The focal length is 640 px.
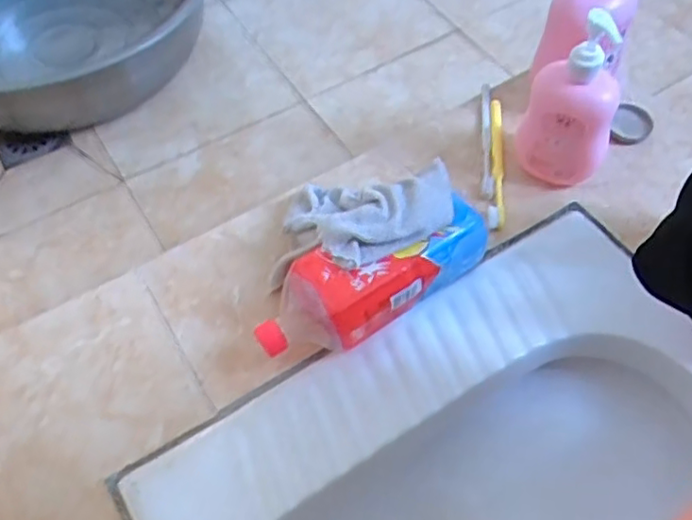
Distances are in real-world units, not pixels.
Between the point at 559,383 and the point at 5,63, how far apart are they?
112.6 centimetres

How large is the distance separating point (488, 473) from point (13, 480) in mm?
423

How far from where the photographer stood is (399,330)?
0.588 m

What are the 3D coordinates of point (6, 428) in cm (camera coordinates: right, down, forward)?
(-29.2, 14.5, 55.9)

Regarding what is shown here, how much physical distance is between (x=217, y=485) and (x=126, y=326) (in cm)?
18.9

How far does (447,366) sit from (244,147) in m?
0.573

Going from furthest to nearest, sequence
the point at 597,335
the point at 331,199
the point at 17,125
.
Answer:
the point at 17,125 > the point at 331,199 > the point at 597,335

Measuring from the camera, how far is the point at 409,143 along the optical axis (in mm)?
739

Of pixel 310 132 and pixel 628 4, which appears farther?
pixel 310 132

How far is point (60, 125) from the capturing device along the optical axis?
1029 millimetres

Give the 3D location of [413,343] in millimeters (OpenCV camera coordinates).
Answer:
(63, 77, 585)

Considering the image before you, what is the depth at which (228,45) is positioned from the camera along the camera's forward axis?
1.351 m

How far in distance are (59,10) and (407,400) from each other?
1.117 m

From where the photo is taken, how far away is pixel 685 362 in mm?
578

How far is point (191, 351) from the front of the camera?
1.955 ft

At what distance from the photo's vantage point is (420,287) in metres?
0.573

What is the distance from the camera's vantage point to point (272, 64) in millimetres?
1208

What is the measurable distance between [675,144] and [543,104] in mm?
211

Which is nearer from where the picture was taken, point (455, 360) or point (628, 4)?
point (455, 360)

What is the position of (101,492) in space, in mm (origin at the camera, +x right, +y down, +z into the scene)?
(-201, 191, 530)

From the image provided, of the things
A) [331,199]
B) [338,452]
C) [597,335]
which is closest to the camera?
[338,452]

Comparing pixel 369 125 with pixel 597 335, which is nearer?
pixel 597 335

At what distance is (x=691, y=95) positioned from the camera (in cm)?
99.4
